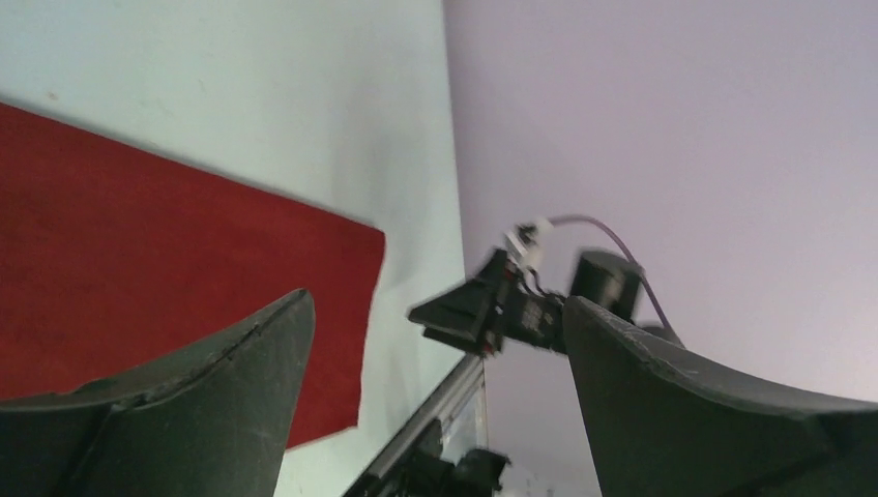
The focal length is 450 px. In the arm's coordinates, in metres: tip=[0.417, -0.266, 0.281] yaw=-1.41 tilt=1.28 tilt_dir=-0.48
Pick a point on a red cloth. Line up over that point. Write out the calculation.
Red cloth: pixel (150, 249)
Spot straight below the gripper: (52, 280)
Error right in the image ≈ 0.058 m
Error up in the image ≈ 0.019 m
Image right, in the arm's axes = (cos(yaw), sin(yaw)) = (cos(-1.41), sin(-1.41)) = (0.160, -0.987)
Image up, in the arm's axes = (-sin(yaw), cos(yaw)) = (0.987, 0.160)
Move = error right · image right + error up · image up = 0.058 · (0.160, -0.987) + 0.019 · (0.987, 0.160) = (0.028, -0.054) m
Target = tip + move = (0.417, -0.266) + (0.028, -0.054) = (0.445, -0.320) m
Length of the move = √(0.028² + (-0.054)²) = 0.061 m
Lined up to begin with (within 0.02 m)? 0.061 ≥ 0.02, so no
